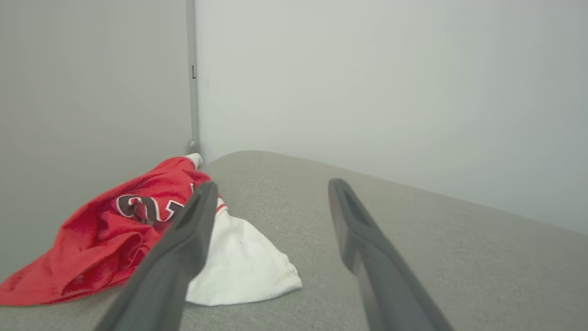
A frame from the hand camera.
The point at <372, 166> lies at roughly 0.725 m from the camera.
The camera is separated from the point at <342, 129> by 0.721 m.
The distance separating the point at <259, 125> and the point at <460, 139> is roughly 0.508 m.
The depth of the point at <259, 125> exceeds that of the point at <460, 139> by 0.178 m.
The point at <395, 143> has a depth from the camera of 0.683 m.
